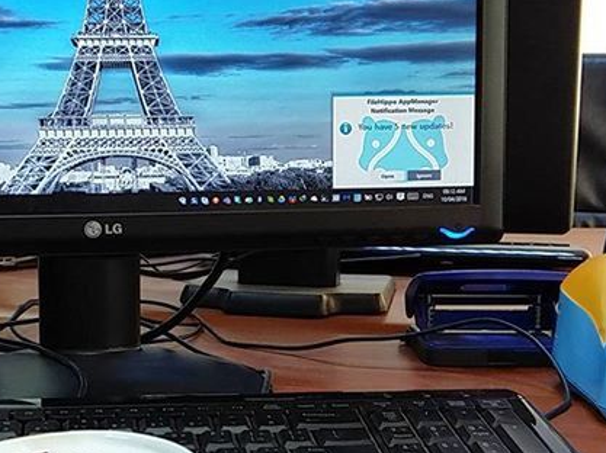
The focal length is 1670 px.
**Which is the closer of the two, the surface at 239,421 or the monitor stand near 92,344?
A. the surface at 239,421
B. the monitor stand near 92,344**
A

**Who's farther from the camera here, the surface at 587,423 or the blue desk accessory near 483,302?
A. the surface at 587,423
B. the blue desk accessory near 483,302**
B

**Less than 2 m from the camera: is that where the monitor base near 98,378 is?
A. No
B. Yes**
B

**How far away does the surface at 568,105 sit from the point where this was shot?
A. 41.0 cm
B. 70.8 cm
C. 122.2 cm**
C

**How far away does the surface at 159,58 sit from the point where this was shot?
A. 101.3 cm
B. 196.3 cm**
A

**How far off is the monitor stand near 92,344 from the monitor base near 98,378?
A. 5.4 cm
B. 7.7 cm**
A

